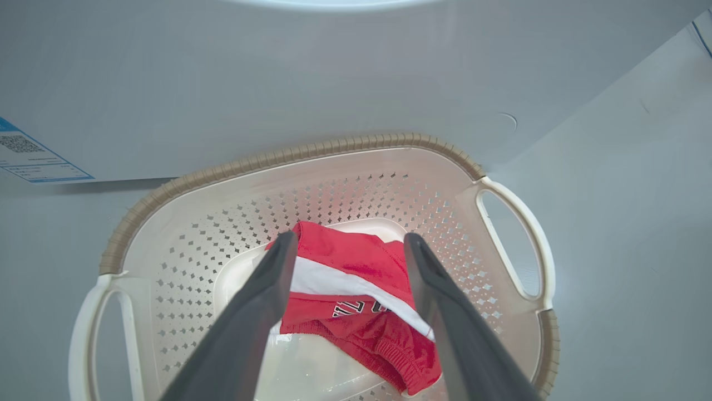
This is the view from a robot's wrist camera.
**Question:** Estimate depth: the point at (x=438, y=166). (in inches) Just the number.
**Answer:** 8.1

